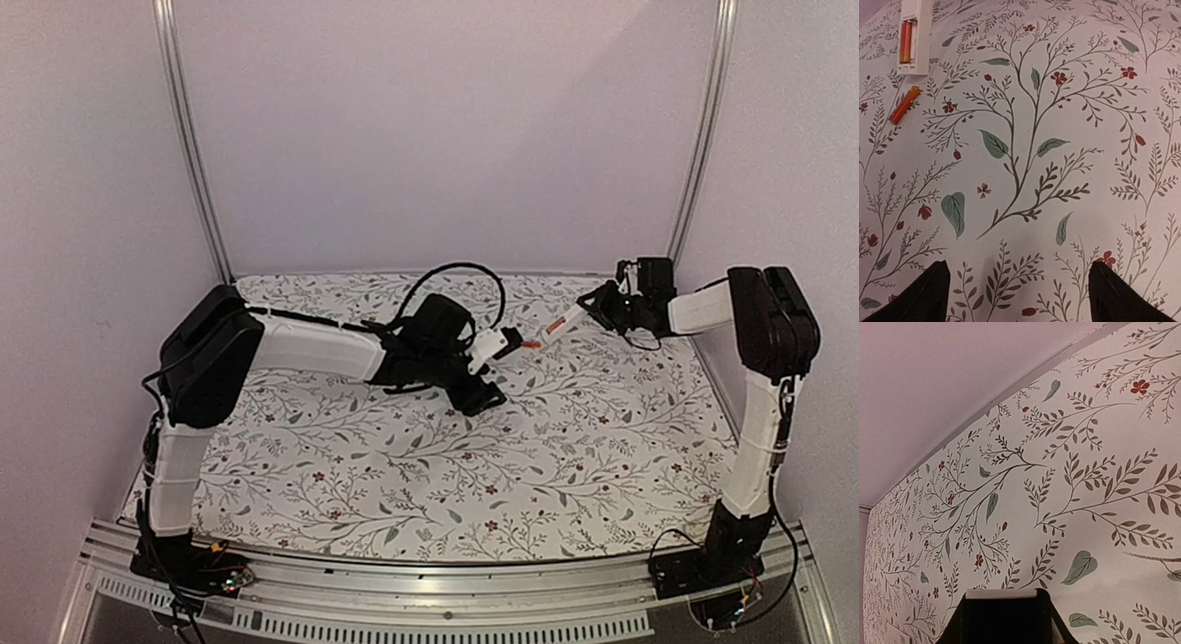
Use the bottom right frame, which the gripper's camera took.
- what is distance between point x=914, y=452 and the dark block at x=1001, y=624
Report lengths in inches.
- I'd say 17 in.
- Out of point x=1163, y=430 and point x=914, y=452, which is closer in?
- Point x=1163, y=430 is closer to the camera.
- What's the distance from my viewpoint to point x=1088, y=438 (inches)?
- Depth: 7 in.
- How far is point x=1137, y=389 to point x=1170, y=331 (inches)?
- roughly 3 in
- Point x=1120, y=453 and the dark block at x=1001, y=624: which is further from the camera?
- Point x=1120, y=453 is further.
